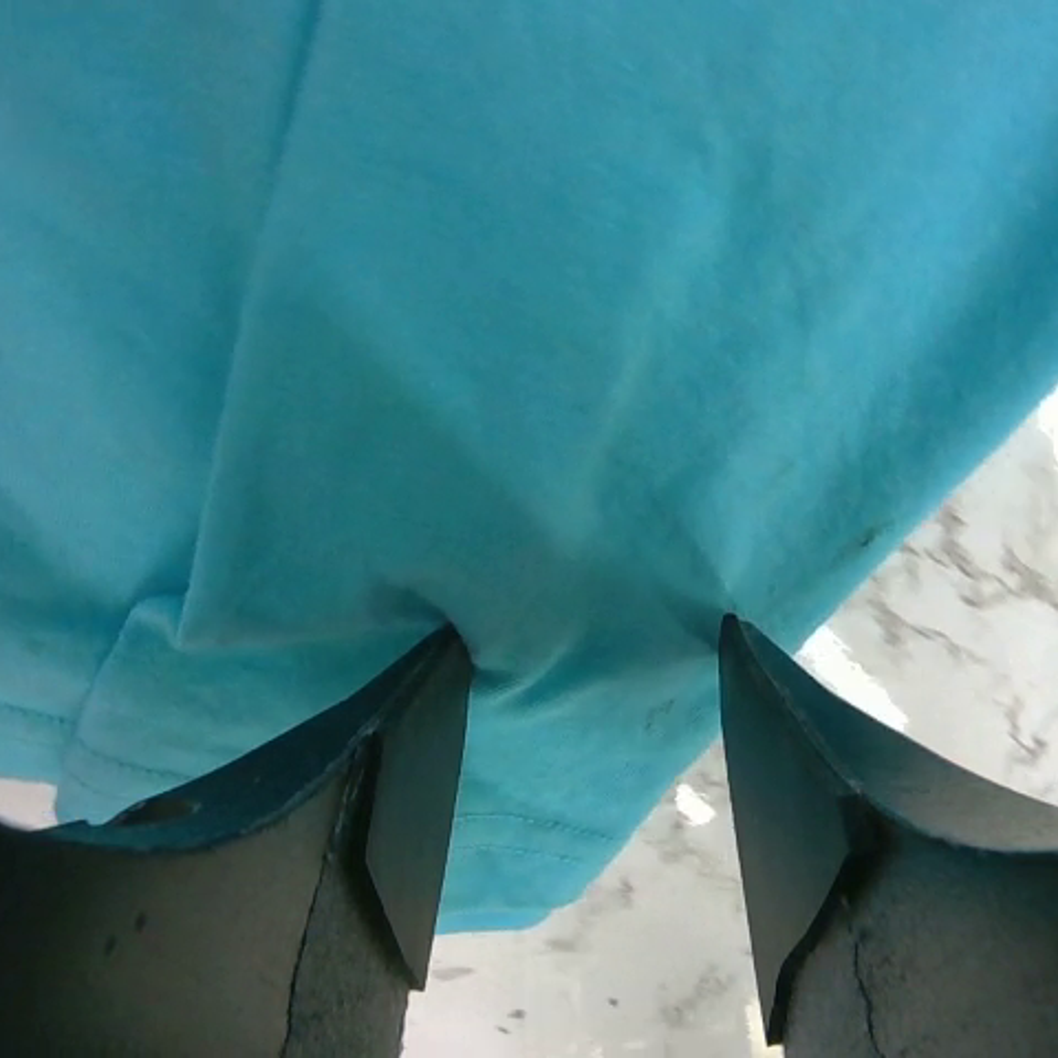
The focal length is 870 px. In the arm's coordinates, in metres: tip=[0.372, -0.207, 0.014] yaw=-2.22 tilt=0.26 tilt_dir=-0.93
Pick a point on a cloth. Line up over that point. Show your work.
Cloth: pixel (329, 329)
Spot straight below the gripper: (589, 638)
Offset right in the image ≈ -0.034 m
Offset up in the image ≈ 0.057 m
Image right, in the arm's axes = (cos(yaw), sin(yaw)) = (cos(-2.22), sin(-2.22)) = (-0.605, -0.797)
Image up, in the arm's axes = (-sin(yaw), cos(yaw)) = (0.797, -0.605)
Move = offset right × image right + offset up × image up = -0.034 × (-0.605, -0.797) + 0.057 × (0.797, -0.605) = (0.066, -0.007) m
New position = tip + move = (0.372, -0.207) + (0.066, -0.007) = (0.438, -0.214) m
Distance to move = √(0.066² + (-0.007)²) = 0.066 m
Lined up before the move (within 0.02 m)? 0.066 ≥ 0.02, so no
